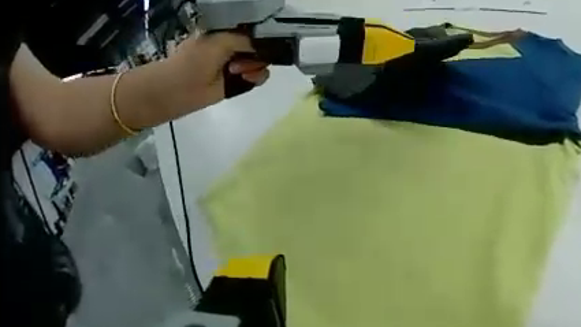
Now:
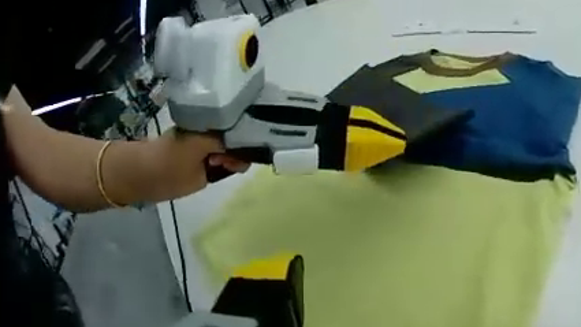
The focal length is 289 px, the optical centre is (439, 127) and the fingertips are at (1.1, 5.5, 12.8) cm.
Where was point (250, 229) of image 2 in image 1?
[261, 187]
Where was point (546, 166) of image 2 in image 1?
[555, 130]
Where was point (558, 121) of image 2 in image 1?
[567, 92]
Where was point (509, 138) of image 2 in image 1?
[520, 105]
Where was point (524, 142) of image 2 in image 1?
[535, 109]
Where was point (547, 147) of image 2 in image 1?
[557, 113]
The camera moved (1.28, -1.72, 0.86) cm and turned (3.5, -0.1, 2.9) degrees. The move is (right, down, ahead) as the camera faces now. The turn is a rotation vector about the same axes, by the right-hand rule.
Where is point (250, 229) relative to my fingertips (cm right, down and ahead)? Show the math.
Match in image 1: (261, 187)
Lens distortion: too large to triangulate
Depth by eye ≈ 24.6 cm
Right of the camera ≈ -20.1 cm
Down from the camera ≈ 10.8 cm
Offset = (right, down, depth) − fingertips = (-20.1, 10.8, 24.6) − (1.1, 5.5, 12.8) = (-21.2, 5.3, 11.8) cm
Between the fingers? no
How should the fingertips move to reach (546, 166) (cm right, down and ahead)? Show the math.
Match in image 1: (555, 130)
Lens distortion: too large to triangulate
Depth by eye ≈ 21.4 cm
Right of the camera ≈ 8.3 cm
Down from the camera ≈ 3.0 cm
Offset = (right, down, depth) − fingertips = (8.3, 3.0, 21.4) − (1.1, 5.5, 12.8) = (7.2, -2.5, 8.6) cm
Between the fingers? no
